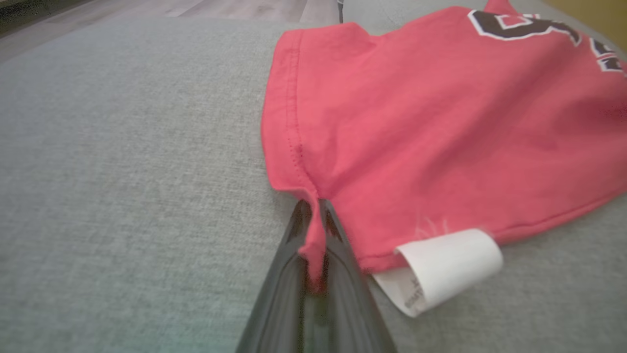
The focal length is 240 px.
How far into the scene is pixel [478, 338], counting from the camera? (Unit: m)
approx. 0.075 m
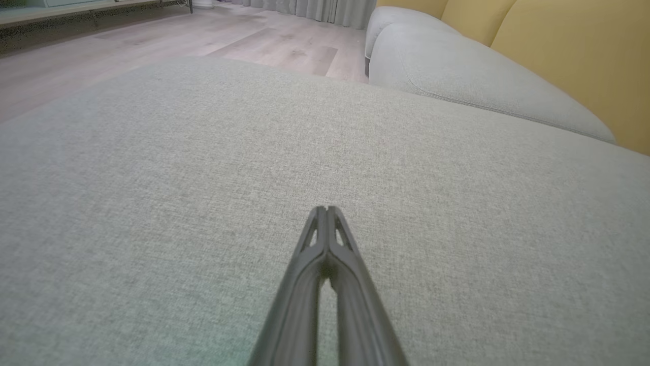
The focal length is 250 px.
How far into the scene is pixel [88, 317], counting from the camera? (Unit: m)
approx. 0.108 m
